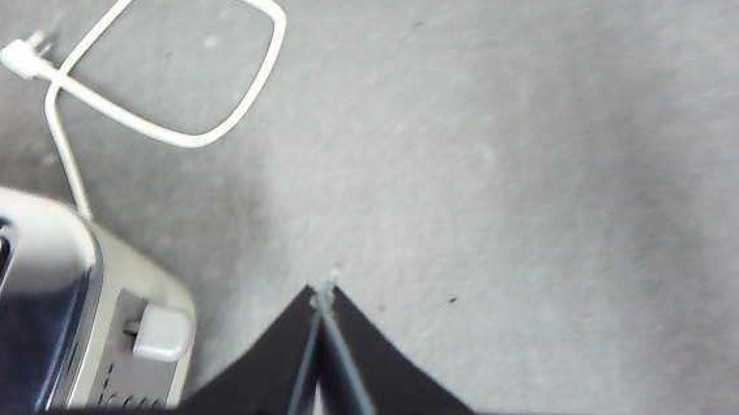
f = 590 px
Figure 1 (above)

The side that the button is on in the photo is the left.
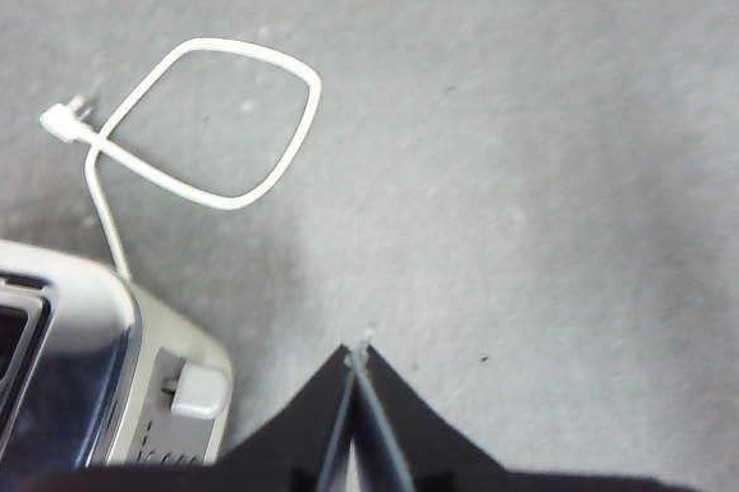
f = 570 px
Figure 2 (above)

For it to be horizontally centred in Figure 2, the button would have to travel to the right.
